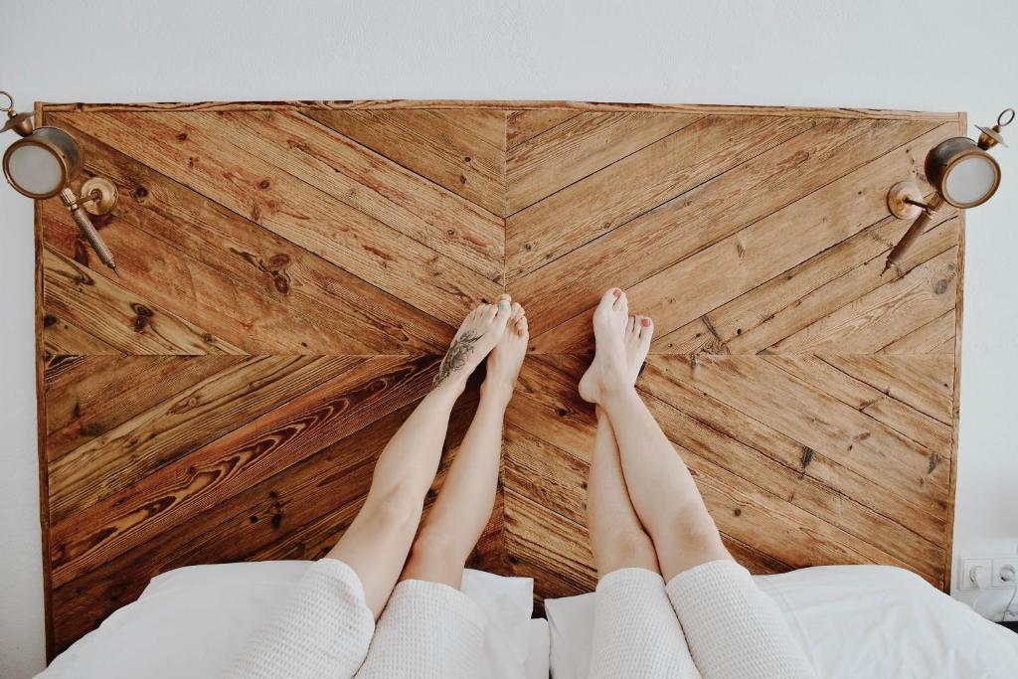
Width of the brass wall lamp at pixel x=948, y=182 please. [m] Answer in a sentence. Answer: The brass wall lamp at pixel x=948, y=182 is approximately 0.127m in width.
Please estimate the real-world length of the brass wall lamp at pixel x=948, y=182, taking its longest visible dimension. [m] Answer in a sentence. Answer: Physically, the brass wall lamp at pixel x=948, y=182 is about 0.360m in length.
